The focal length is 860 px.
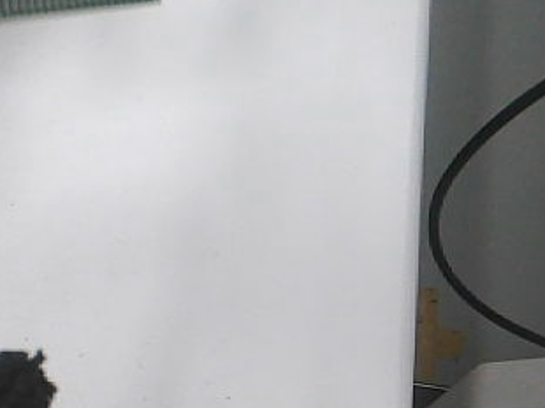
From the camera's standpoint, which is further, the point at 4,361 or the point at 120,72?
the point at 120,72

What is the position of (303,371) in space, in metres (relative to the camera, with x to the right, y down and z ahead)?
(0.011, 0.062, 0.317)

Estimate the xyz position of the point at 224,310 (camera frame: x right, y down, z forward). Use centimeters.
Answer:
(-1.8, 4.0, 32.2)

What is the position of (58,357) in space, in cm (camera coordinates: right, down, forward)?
(-7.4, 5.4, 30.4)

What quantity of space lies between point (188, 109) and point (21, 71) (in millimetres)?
67

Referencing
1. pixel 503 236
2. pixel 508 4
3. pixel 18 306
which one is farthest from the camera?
pixel 508 4

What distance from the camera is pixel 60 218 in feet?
1.069

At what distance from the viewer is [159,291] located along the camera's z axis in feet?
1.052

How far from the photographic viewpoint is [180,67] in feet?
1.196

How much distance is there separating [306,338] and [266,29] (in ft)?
0.464

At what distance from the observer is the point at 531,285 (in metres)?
1.214

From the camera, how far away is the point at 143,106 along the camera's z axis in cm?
35.3

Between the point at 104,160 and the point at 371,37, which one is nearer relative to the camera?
the point at 104,160

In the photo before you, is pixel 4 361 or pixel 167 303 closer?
pixel 4 361

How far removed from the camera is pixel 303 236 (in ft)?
1.119

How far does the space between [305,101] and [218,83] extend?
37 millimetres

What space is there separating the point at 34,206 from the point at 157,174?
0.048m

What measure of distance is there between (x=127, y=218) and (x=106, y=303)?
35 mm

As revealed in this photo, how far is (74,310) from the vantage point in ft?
1.024

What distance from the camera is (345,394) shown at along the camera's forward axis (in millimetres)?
317

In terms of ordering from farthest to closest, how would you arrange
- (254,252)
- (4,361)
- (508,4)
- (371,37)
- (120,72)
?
(508,4), (371,37), (120,72), (254,252), (4,361)

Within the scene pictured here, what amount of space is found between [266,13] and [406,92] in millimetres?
72

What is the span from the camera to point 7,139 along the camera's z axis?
33.6cm
